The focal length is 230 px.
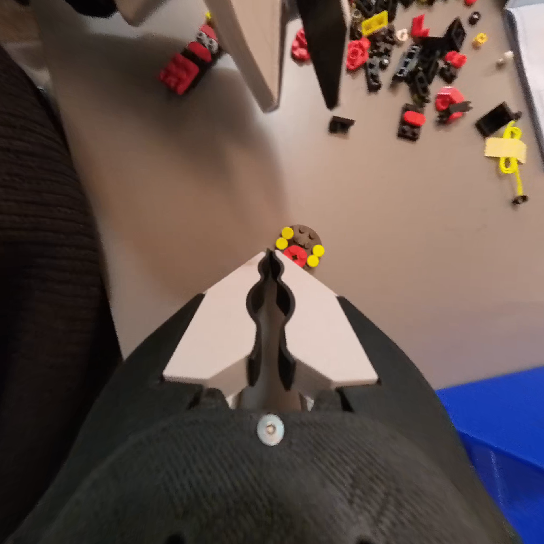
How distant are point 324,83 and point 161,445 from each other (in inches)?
5.16

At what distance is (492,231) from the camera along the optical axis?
175mm

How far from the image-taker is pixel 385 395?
0.06 m

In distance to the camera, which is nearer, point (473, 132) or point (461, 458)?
point (461, 458)

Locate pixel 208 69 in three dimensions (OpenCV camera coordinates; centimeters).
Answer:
(-4.4, -14.0, 15.8)

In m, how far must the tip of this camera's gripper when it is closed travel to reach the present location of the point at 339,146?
0.09

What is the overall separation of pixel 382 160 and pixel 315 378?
0.549 ft

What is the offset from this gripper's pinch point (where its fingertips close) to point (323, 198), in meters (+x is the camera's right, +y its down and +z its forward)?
(0.037, -0.038, 0.011)

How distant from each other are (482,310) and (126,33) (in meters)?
0.32

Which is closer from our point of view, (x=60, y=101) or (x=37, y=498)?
(x=37, y=498)

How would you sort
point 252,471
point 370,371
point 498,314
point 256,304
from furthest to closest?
point 498,314 > point 256,304 > point 370,371 > point 252,471

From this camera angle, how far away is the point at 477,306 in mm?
171

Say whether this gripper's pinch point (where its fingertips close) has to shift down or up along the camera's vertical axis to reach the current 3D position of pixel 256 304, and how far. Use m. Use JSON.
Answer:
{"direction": "down", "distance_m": 0.030}

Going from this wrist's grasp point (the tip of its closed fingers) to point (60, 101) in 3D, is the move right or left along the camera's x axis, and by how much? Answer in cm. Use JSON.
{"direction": "left", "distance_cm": 13.7}

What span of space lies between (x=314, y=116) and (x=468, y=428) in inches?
8.28

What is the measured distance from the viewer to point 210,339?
76mm

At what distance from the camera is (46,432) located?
0.389 ft

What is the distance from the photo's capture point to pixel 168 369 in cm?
6.6

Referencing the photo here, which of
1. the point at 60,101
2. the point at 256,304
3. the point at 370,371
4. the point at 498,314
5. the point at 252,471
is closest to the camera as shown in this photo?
the point at 252,471

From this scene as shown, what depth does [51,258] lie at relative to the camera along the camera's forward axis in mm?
116

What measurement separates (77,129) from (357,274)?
0.690 ft

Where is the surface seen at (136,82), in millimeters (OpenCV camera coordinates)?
(-91, -127, 153)

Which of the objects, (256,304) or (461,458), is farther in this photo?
(256,304)

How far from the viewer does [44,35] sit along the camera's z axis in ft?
0.49

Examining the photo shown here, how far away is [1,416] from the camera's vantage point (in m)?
0.11

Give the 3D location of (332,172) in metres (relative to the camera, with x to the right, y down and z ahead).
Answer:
(0.044, -0.072, 0.165)
